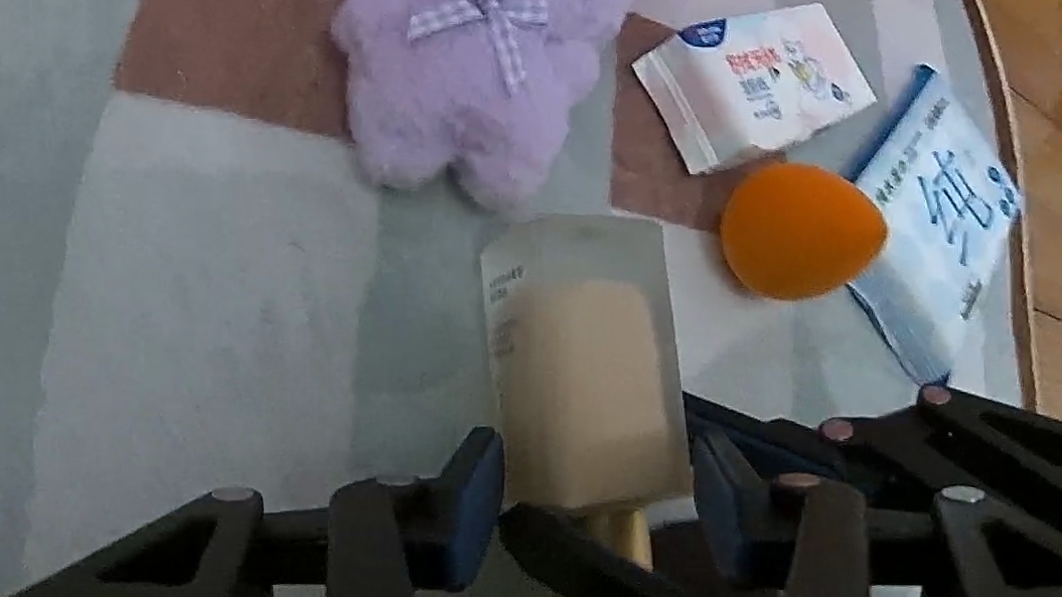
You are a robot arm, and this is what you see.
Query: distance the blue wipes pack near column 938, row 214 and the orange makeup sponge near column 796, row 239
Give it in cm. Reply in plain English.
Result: distance from the blue wipes pack near column 938, row 214 to the orange makeup sponge near column 796, row 239 is roughly 10.1cm
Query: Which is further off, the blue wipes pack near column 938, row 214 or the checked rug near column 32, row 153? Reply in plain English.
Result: Comparing the blue wipes pack near column 938, row 214 with the checked rug near column 32, row 153, the object at greater depth is the blue wipes pack.
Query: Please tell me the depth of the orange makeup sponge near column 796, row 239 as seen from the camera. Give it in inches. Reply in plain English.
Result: Along the camera's viewing axis, the orange makeup sponge near column 796, row 239 is 7.7in out.
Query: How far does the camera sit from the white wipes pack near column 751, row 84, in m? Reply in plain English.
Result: The estimated depth of the white wipes pack near column 751, row 84 from the camera is 0.214m.
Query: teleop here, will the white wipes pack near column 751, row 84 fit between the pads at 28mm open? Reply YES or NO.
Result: NO.
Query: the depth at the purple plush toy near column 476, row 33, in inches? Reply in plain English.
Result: From where the picture was taken, the purple plush toy near column 476, row 33 is about 6.2in away.
